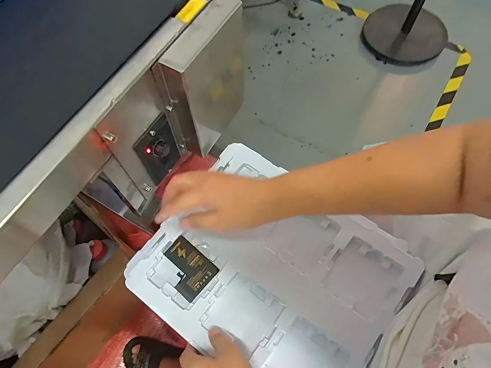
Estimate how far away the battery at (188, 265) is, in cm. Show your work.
Endpoints: (165, 250), (205, 287)
True size ≈ 7.8 cm
Apparent size = sqrt((205 - 165)^2 + (287 - 250)^2) = 54 px
Focal length ≈ 320 px
Depth = focal length * true size / apparent size = 320 * 7.8 / 54 = 46.2 cm
